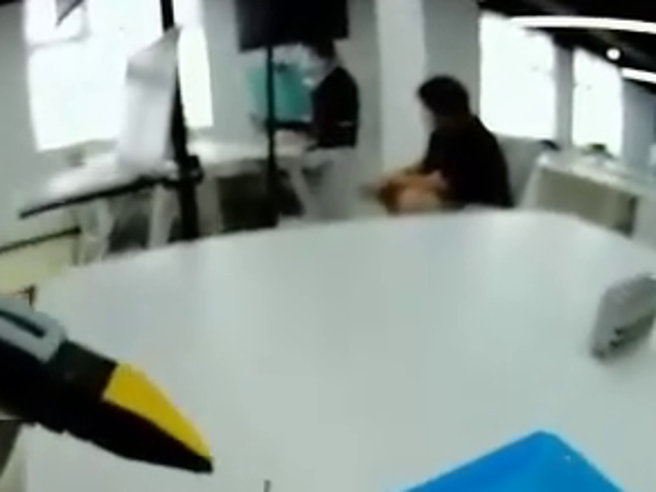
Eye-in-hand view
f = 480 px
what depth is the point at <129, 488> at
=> Depth: 23.4 cm.
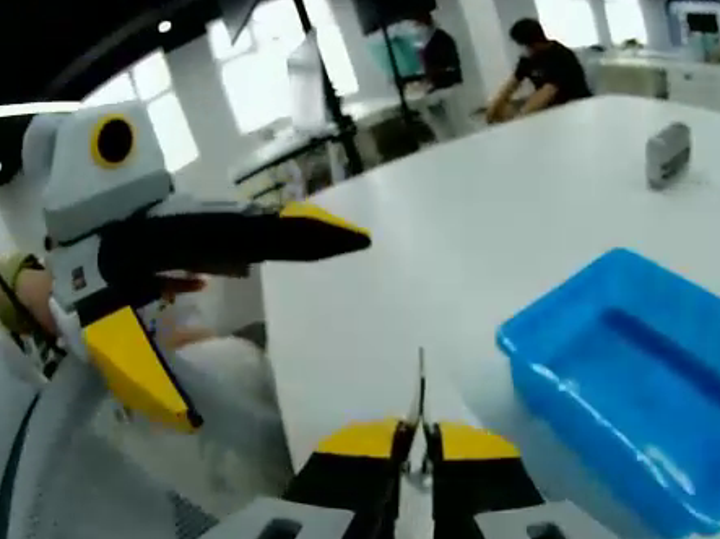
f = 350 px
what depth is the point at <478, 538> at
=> Depth: 4.5 cm.
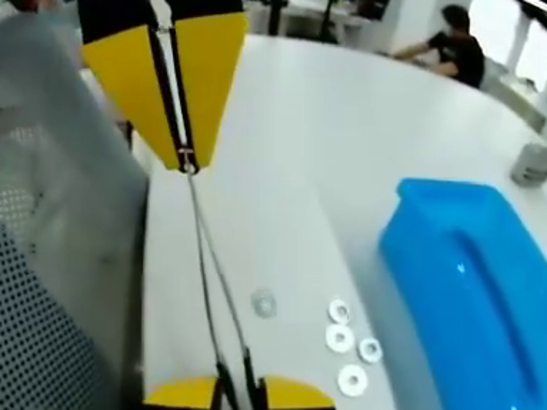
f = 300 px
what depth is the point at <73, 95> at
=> Depth: 15.1 cm.
